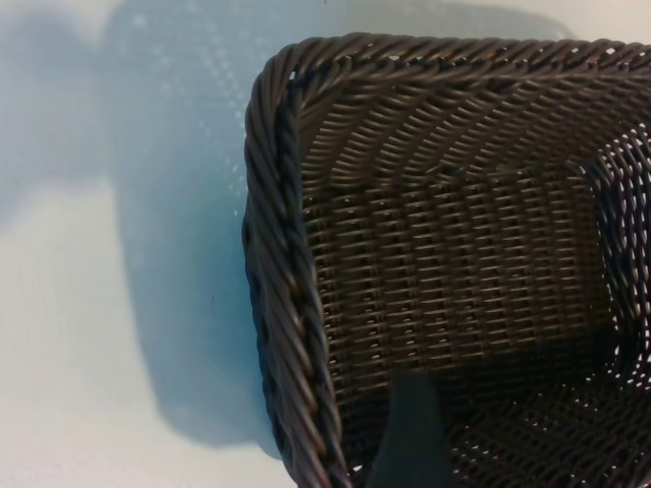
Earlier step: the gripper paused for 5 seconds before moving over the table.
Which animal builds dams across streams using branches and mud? Beavers build dams across streams using branches and mud.
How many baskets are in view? There is one basket in view.
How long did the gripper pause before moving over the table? 5 seconds
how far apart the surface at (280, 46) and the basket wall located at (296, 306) roughly 118 mm
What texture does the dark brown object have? It has a woven, wicker-like texture with a twisted, rope-like rim.
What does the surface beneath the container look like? It is a plain, pale surface with bluish shadows on it.
